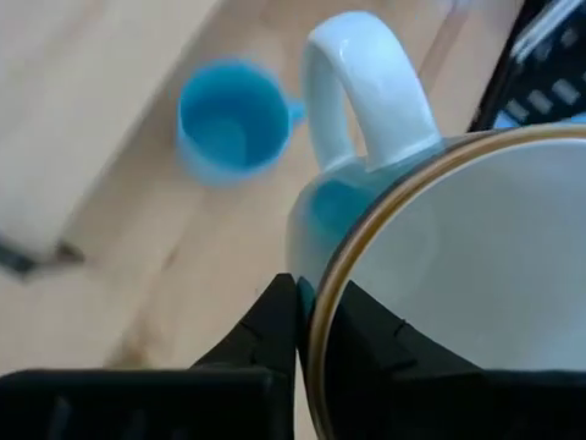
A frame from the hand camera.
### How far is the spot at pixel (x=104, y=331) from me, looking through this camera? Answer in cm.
33.1 centimetres

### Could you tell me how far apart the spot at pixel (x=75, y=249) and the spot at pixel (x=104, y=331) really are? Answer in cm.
7.6 centimetres

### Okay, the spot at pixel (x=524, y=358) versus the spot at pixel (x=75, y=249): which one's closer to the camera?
the spot at pixel (x=524, y=358)

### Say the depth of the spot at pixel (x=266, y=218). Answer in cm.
40.2 centimetres

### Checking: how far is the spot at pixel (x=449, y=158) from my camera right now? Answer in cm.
8.0 centimetres

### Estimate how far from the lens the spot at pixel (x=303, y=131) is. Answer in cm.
42.8 centimetres

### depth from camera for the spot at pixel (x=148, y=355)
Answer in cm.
34.3 centimetres

